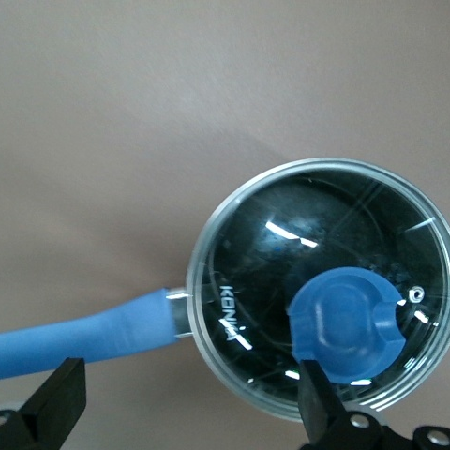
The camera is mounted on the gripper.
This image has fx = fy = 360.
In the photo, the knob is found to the right of the gripper.
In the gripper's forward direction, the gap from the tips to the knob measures 3 cm.
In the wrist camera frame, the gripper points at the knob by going up.
